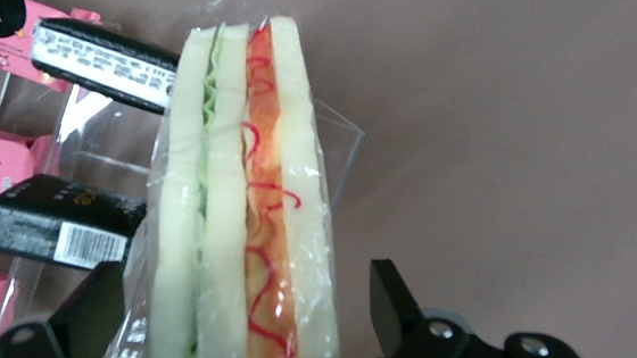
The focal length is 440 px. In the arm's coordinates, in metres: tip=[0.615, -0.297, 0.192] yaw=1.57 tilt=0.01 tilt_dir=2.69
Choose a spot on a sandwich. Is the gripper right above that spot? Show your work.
Sandwich: at (245, 217)
Going straight down, the gripper lands at: (250, 265)
Gap right in the picture ≈ 0.000 m
Gap up in the picture ≈ 0.025 m
Picture right, in the arm's axes = (cos(yaw), sin(yaw)) = (cos(1.57), sin(1.57)) = (0.001, 1.000)
Picture up, in the arm's axes = (-sin(yaw), cos(yaw)) = (-1.000, 0.001)
Move = gap right · picture right + gap up · picture up = 0.000 · (0.001, 1.000) + 0.025 · (-1.000, 0.001) = (-0.025, 0.000) m
Goal = tip + move = (0.615, -0.297) + (-0.025, 0.000) = (0.590, -0.297) m
Length of the move = √((-0.025)² + 0.000²) = 0.025 m
Lined up (within 0.02 m)? 0.025 ≥ 0.02, so no
